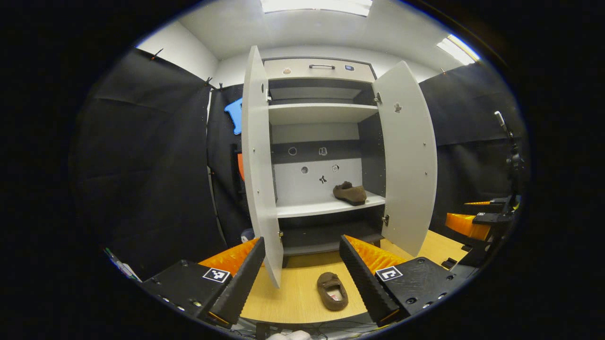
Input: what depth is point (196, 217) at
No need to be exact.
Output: 90 cm
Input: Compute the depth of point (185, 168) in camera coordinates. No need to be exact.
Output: 86 cm
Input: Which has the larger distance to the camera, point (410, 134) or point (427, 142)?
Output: point (410, 134)
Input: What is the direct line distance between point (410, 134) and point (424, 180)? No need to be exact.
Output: 17 cm
